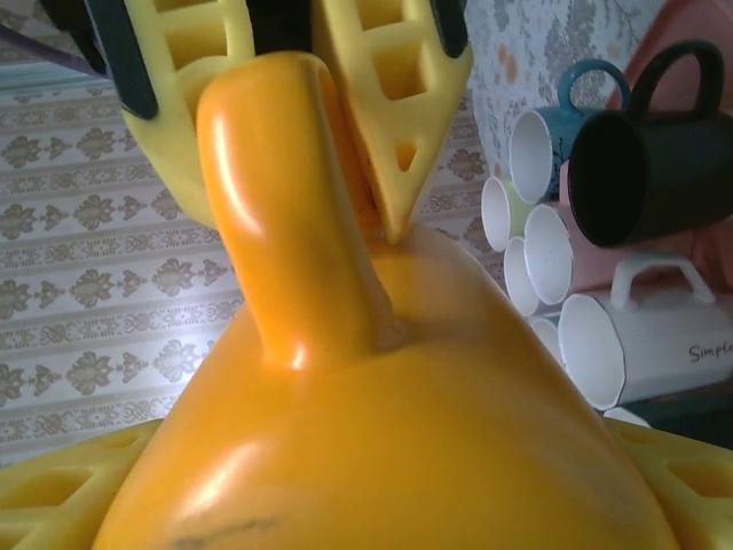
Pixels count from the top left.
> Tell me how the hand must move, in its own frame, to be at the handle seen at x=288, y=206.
Left: 0.011 meters, up: 0.057 meters, back: 0.021 meters
